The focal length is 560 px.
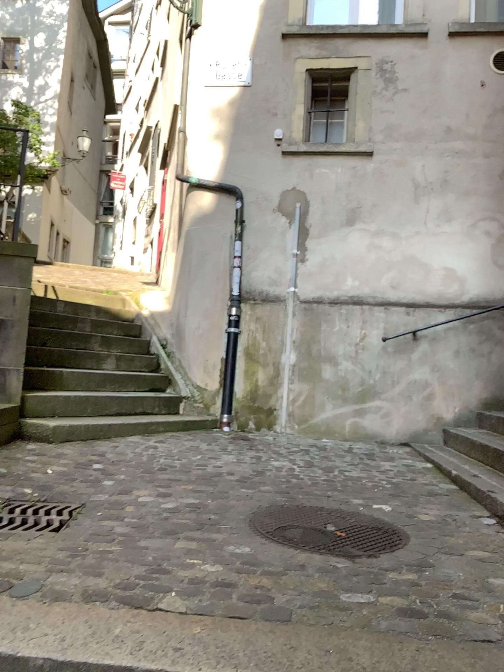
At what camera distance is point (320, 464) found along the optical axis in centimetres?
385

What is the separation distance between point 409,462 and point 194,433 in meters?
1.84

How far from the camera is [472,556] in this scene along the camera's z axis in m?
2.24

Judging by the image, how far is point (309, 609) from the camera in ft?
5.58

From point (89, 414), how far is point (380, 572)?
2.96 meters

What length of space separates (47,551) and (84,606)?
0.47 metres

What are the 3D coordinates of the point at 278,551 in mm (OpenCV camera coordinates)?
(97, 839, 2162)

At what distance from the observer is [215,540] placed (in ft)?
7.32

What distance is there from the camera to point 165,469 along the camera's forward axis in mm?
3459

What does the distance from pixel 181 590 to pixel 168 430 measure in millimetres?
3114

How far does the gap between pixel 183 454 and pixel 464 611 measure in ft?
8.29

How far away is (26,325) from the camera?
4.32m

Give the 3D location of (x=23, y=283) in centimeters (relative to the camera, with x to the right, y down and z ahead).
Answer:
(-172, -38, 419)

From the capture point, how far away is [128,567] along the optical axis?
1.92m

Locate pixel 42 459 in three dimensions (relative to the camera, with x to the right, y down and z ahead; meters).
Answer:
(-1.32, 0.78, 3.50)

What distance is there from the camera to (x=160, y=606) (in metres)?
1.65

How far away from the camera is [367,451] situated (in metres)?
4.42
